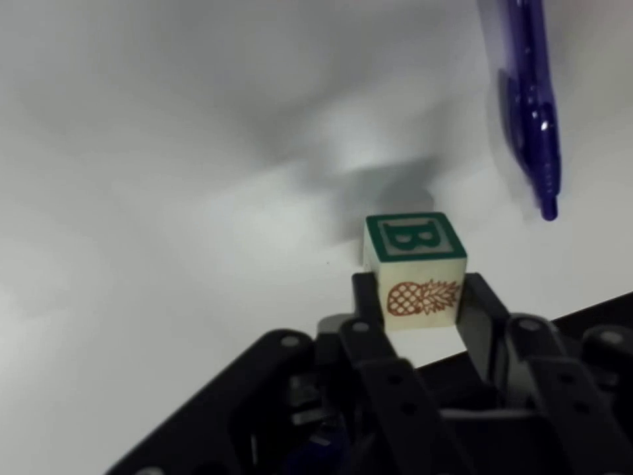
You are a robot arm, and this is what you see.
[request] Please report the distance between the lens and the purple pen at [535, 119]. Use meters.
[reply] 0.157 m
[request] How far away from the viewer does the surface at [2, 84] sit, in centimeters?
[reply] 14.8 cm
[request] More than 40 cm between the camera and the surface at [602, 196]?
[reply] no
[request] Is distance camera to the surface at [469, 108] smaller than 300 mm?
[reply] yes
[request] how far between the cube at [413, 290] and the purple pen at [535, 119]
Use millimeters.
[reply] 69 mm
